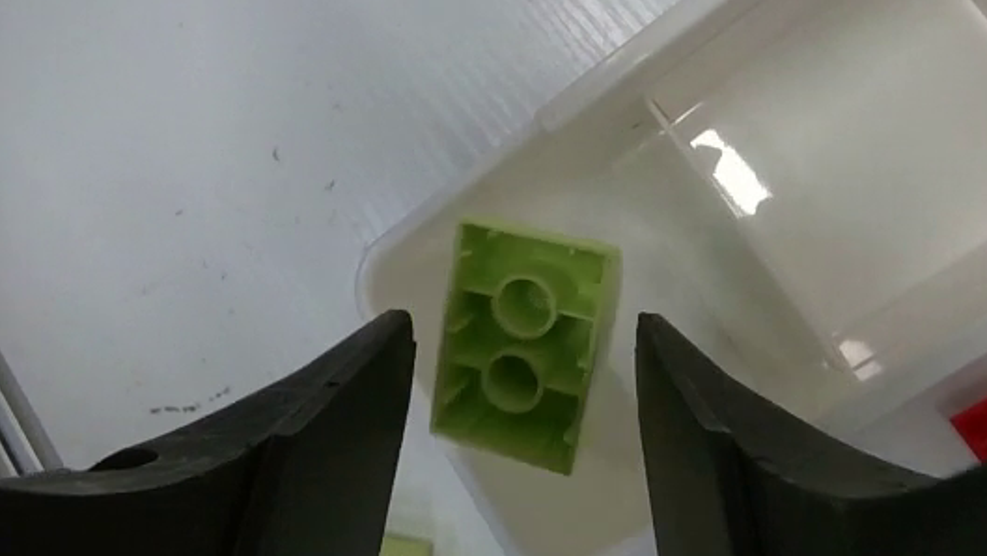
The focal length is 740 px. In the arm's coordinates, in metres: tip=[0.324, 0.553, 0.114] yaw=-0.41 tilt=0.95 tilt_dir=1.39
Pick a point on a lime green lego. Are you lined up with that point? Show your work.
Lime green lego: pixel (525, 342)
Going straight down, the gripper lands at: (521, 327)
Error right in the picture ≈ 0.006 m
Error up in the picture ≈ -0.001 m
Picture right, in the arm's axes = (cos(yaw), sin(yaw)) = (cos(-0.41), sin(-0.41)) = (0.917, -0.399)
Picture up, in the arm's axes = (-sin(yaw), cos(yaw)) = (0.399, 0.917)
Move = error right * picture right + error up * picture up = 0.006 * (0.917, -0.399) + (-0.001) * (0.399, 0.917) = (0.005, -0.003) m
Target = tip + move = (0.324, 0.553) + (0.005, -0.003) = (0.329, 0.550) m
Distance to move = sqrt(0.005^2 + (-0.003)^2) = 0.006 m
Lined up (within 0.02 m)? 0.006 < 0.02, so yes
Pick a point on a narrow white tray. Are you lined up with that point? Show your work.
Narrow white tray: pixel (868, 146)
Going straight down, the gripper lands at: (521, 327)
Error right in the picture ≈ 0.074 m
Error up in the picture ≈ 0.046 m
Picture right, in the arm's axes = (cos(yaw), sin(yaw)) = (cos(-0.41), sin(-0.41)) = (0.917, -0.399)
Picture up, in the arm's axes = (-sin(yaw), cos(yaw)) = (0.399, 0.917)
Move = error right * picture right + error up * picture up = 0.074 * (0.917, -0.399) + 0.046 * (0.399, 0.917) = (0.086, 0.013) m
Target = tip + move = (0.324, 0.553) + (0.086, 0.013) = (0.410, 0.566) m
Distance to move = sqrt(0.086^2 + 0.013^2) = 0.087 m
Lined up (within 0.02 m)? 0.087 >= 0.02, so no
